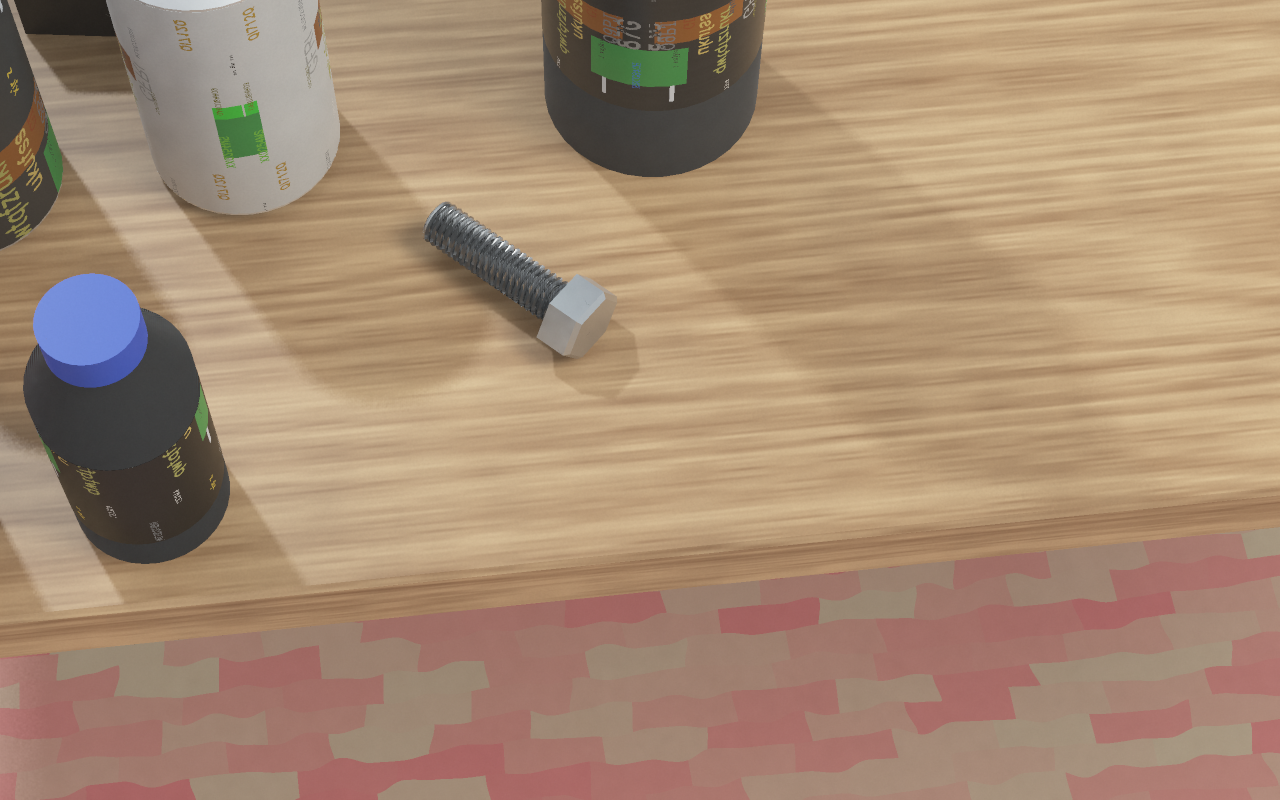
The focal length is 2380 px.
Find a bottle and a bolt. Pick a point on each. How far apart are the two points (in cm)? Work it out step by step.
Bottle: at (124, 422), depth ~ 68.7 cm
Bolt: at (525, 281), depth ~ 79.0 cm
Offset across the image ~ 12.0 cm
Depth offset = 79.0 - 68.7 = 10.3 cm
Total distance = sqrt(offset across the image**2 + depth offset**2) = sqrt(12.0**2 + 10.3**2) = 15.8 cm
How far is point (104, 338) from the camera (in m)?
0.670
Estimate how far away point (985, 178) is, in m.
0.834
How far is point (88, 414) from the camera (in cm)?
68.4
